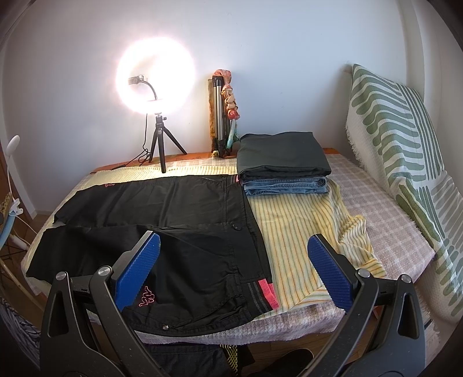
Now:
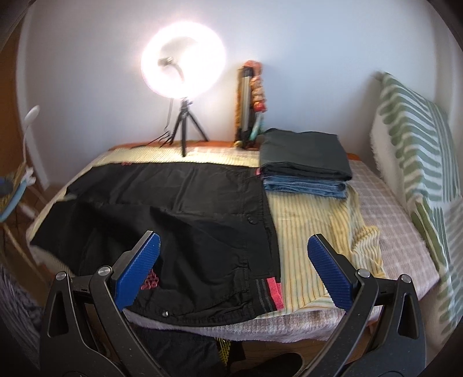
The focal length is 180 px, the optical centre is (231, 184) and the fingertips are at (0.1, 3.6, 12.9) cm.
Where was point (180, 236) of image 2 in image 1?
[168, 250]
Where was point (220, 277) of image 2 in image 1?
[212, 286]
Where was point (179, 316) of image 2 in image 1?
[178, 328]
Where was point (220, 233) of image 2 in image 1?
[207, 243]
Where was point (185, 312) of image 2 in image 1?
[184, 323]
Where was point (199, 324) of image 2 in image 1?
[199, 333]
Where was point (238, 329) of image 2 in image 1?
[238, 333]
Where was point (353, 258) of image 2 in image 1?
[341, 250]
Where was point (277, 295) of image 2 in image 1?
[271, 295]
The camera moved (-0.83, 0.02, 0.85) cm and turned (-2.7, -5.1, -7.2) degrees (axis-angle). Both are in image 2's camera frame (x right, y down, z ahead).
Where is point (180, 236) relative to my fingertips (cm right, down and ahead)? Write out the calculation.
Match in image 1: (168, 250)
Lens distortion: small
Corrected for the turn = (168, 250) rotated by (2.7, 5.1, 7.2) degrees = (179, 232)
Disparity in y = 232 - 236 = -4 px, too small to triangulate
Depth by eye ≈ 30.0 cm
Right of the camera ≈ -9.0 cm
Down from the camera ≈ 9.0 cm
From the fingertips = (right, down, depth) - fingertips = (-9.0, 9.0, 30.0) - (0.1, 3.6, 12.9) = (-9.1, 5.4, 17.1) cm
Would closing now pinch that exact spot? no
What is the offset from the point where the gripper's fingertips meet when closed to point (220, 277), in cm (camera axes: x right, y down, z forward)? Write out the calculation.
Match in image 1: (212, 286)
Lens distortion: too large to triangulate
Depth by eye ≈ 24.8 cm
Right of the camera ≈ -1.8 cm
Down from the camera ≈ 14.1 cm
From the fingertips = (right, down, depth) - fingertips = (-1.8, 14.1, 24.8) - (0.1, 3.6, 12.9) = (-1.9, 10.5, 11.9) cm
Would closing now pinch that exact spot? no
